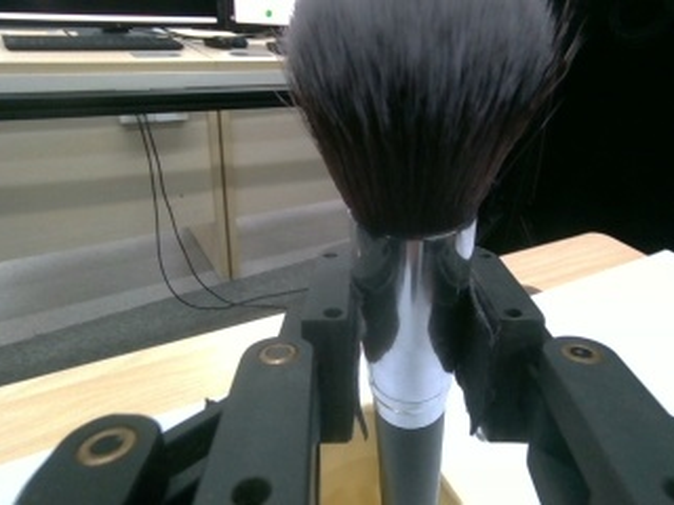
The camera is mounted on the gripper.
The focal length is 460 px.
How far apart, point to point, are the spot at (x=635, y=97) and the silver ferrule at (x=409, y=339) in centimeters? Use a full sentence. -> The distance separating the spot at (x=635, y=97) and the silver ferrule at (x=409, y=339) is roughly 131.8 cm.
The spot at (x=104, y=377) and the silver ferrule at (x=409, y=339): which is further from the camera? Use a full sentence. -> Of the two, the spot at (x=104, y=377) and the silver ferrule at (x=409, y=339), the farther is the spot at (x=104, y=377).
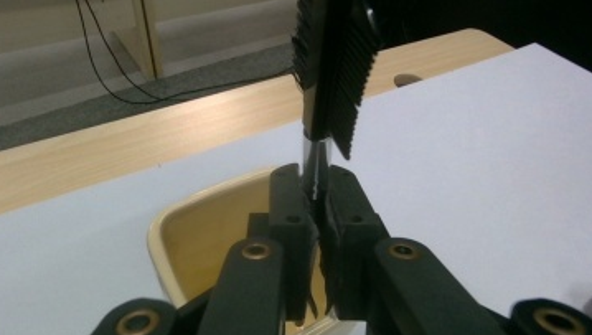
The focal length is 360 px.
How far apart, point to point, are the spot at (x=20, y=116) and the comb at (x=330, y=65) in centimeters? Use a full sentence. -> The distance separating the spot at (x=20, y=116) and the comb at (x=330, y=65) is roughly 157.0 cm.
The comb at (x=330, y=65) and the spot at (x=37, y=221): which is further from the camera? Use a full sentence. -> Of the two, the comb at (x=330, y=65) and the spot at (x=37, y=221), the farther is the spot at (x=37, y=221).
